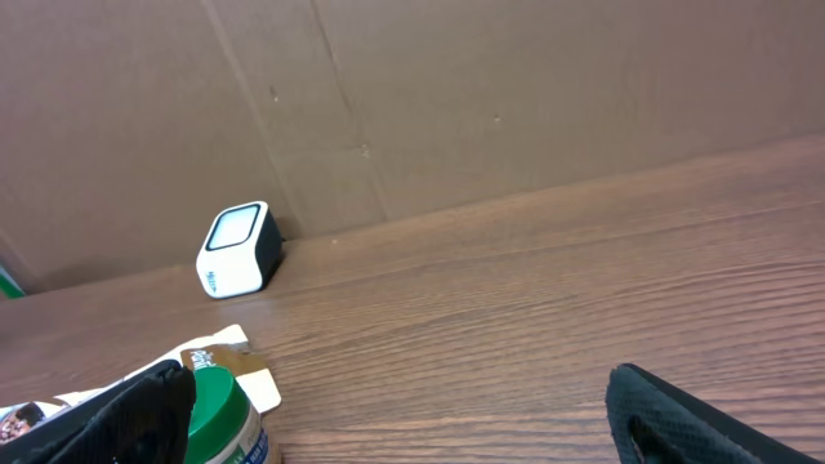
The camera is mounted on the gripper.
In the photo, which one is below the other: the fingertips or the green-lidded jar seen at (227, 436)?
the green-lidded jar seen at (227, 436)
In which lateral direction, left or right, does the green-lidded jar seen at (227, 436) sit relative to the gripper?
left
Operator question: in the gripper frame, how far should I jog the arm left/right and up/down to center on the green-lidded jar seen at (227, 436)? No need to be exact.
left: 4 in, then down: 6 in
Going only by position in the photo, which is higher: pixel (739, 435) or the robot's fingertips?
the robot's fingertips
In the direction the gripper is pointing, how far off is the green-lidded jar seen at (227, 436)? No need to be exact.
4 in
